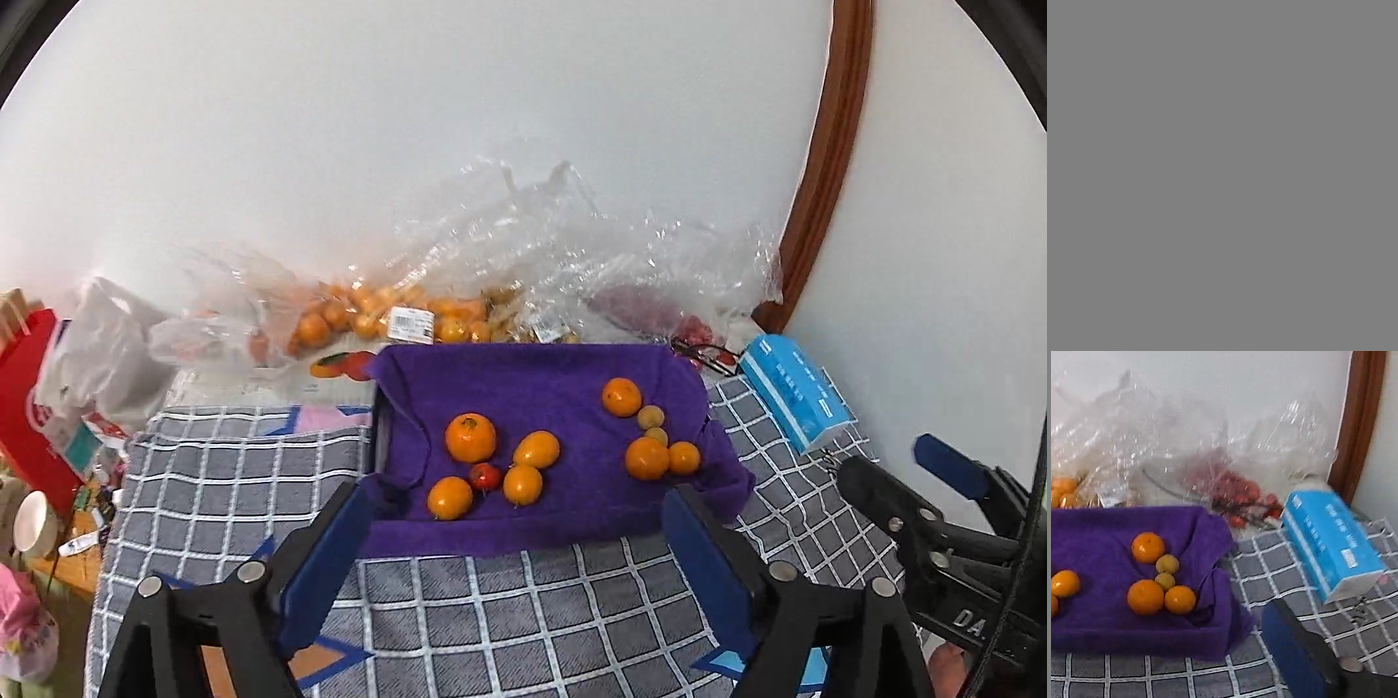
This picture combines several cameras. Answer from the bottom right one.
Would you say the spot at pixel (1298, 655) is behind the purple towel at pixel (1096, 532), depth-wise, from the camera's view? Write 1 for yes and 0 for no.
0
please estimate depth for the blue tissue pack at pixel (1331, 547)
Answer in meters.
0.357
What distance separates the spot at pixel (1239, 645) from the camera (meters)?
0.309
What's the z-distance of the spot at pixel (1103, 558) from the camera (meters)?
0.377
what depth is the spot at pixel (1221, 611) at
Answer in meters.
0.309
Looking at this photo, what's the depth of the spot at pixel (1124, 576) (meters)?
0.360
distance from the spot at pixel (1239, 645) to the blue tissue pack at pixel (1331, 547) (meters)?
0.160
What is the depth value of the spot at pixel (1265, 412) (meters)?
0.549
